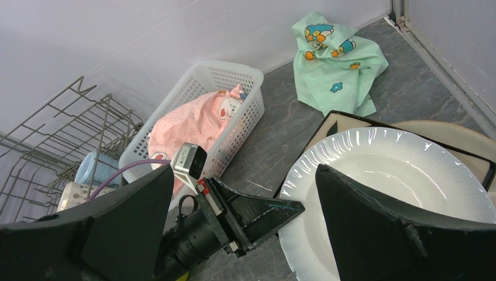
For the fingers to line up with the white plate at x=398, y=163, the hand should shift 17.7 cm to the right.
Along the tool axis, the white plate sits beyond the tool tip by 8.2 cm.
